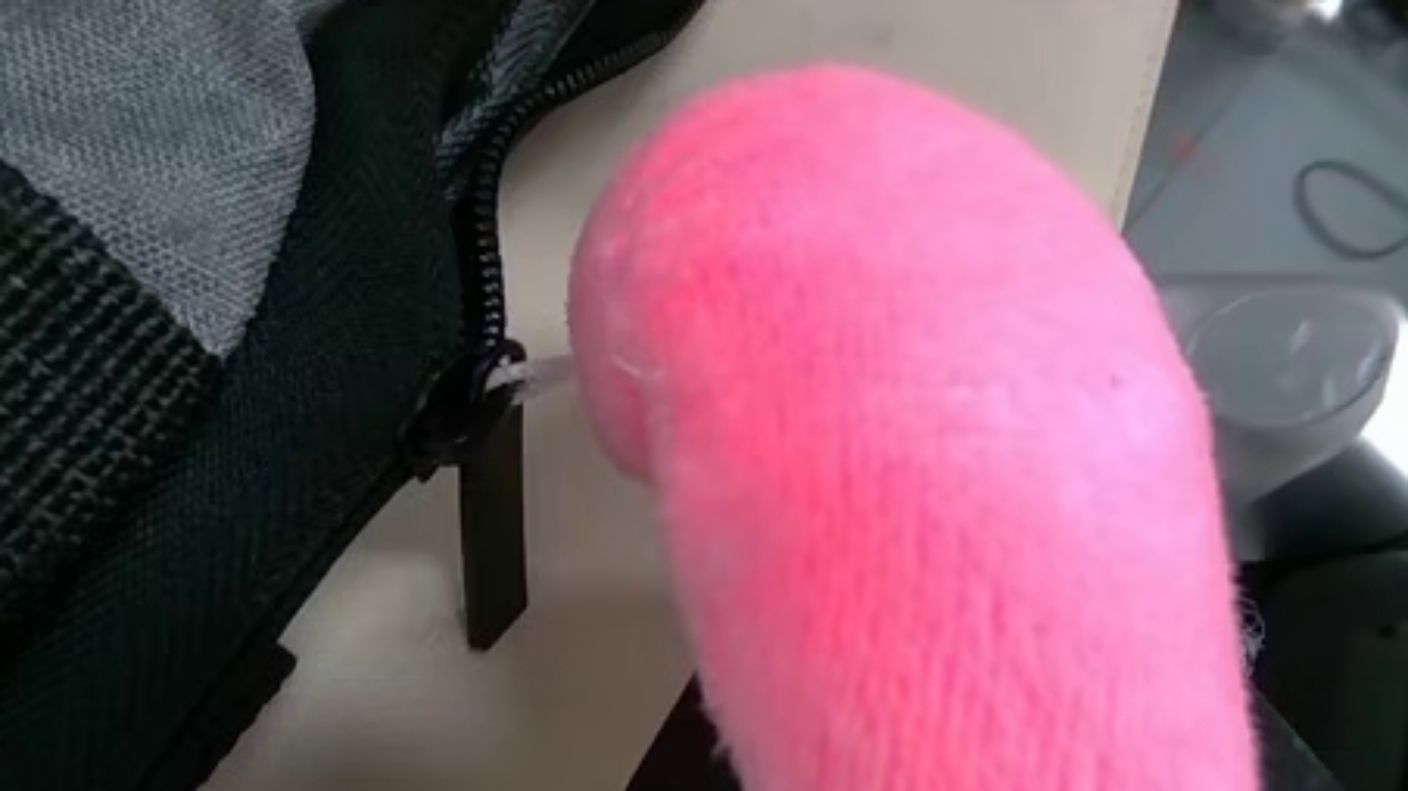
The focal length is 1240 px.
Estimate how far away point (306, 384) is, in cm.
9.1
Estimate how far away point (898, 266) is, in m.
0.062
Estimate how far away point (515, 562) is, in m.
0.112
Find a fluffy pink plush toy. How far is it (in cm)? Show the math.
Position in the image: (883, 359)
Endpoints: (709, 703), (1226, 551)
Size in pixels = sqrt((1226 - 709)^2 + (703 - 551)^2) = 539 px
Real size: about 2.7 cm
Distance = focal length * real size / size in pixels = 1240 * 2.7 / 539 = 6.2 cm
